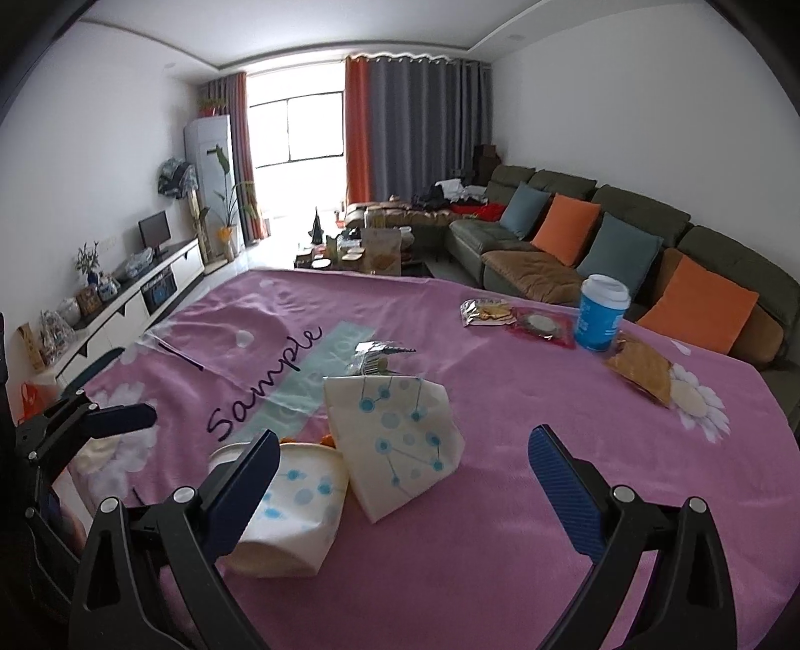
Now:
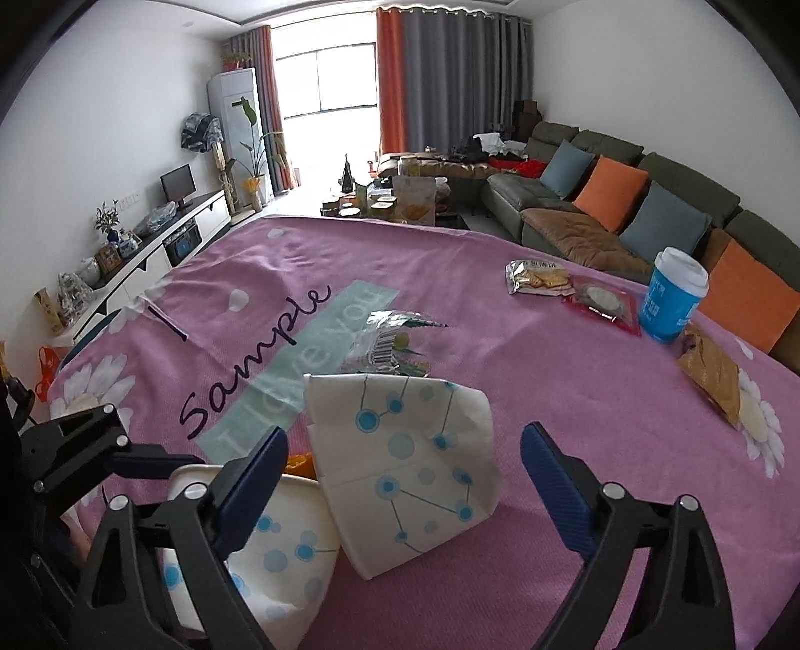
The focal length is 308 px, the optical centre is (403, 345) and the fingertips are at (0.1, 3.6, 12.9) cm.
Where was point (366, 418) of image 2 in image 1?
[365, 403]
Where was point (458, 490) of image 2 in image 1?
[430, 449]
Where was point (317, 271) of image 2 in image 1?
[308, 315]
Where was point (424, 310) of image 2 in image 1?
[398, 340]
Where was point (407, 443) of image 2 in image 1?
[394, 418]
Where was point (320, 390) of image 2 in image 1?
[334, 386]
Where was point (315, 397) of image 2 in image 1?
[331, 390]
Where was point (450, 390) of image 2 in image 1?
[419, 381]
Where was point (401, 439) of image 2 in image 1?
[389, 416]
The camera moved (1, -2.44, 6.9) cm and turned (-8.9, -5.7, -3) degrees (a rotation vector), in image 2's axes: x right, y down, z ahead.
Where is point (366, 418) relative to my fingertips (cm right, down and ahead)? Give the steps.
Same point in image 1: (365, 403)
Lens distortion: small
Without the rotation = (365, 403) rotated by (8.9, 5.7, 3) degrees = (395, 353)
Parallax in y = 353 - 418 = -65 px
Pixels from centre = 353 - 345 = 8 px
Depth = (focal length · move down - pixels from centre · move ahead) / parallax = (308 · (-2.44) - 8 · 6.9) / (-65) = (-751.52 - 55.2) / (-65) = -806.72 / (-65) = 12.4 cm
Right of the camera = (x - centre x) · depth / focal length = (366 - 403) · 12.4 / 308 = -1.5 cm
Down from the camera = (y - centre y) · depth / focal length = (418 - 345) · 12.4 / 308 = 2.9 cm
Offset = (right, down, depth) - fingertips = (-1.5, 2.9, 12.4) - (0.1, 3.6, 12.9) = (-1.6, -0.7, -0.5) cm
Between the fingers? yes
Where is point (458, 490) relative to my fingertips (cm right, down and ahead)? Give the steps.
Same point in image 1: (430, 449)
Lens distortion: too large to triangulate
Estimated depth ≈ 11.1 cm
Right of the camera ≈ 2.2 cm
Down from the camera ≈ 5.7 cm
Offset = (right, down, depth) - fingertips = (2.2, 5.7, 11.1) - (0.1, 3.6, 12.9) = (2.1, 2.1, -1.8) cm
Between the fingers? maybe
